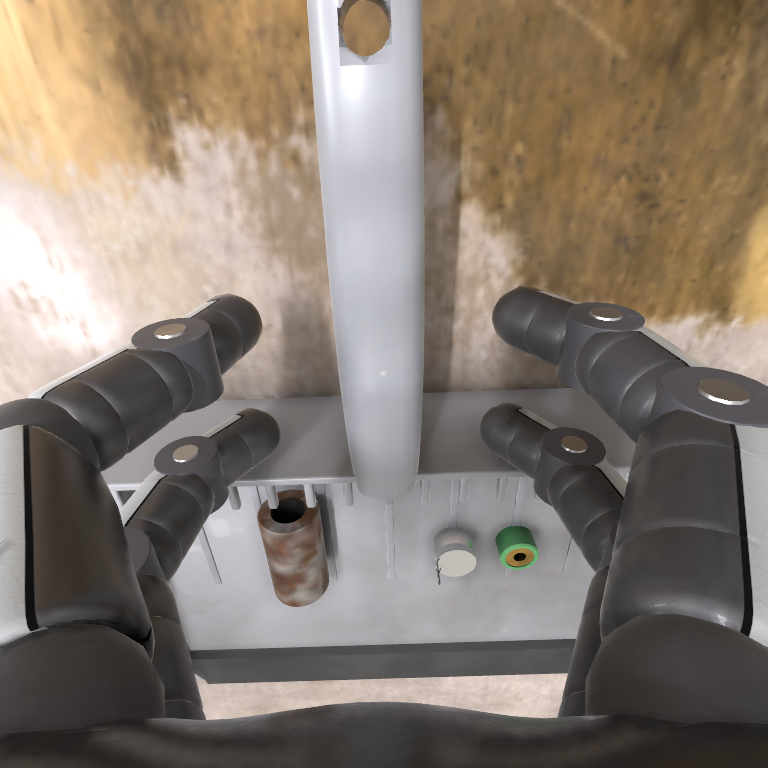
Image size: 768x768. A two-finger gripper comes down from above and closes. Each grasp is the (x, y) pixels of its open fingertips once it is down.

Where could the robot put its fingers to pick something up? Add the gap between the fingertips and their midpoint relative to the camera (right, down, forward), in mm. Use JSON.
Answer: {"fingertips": [[479, 580], [552, 494]], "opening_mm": 65, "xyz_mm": [62, 75, 224]}

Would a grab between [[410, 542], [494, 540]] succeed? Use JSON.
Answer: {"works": true}

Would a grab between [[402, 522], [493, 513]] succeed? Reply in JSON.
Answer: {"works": false, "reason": "misses"}

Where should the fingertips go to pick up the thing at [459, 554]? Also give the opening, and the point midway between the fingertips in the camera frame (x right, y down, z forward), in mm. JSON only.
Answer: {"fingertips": [[409, 551], [495, 539]], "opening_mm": 41, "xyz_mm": [33, 77, 223]}

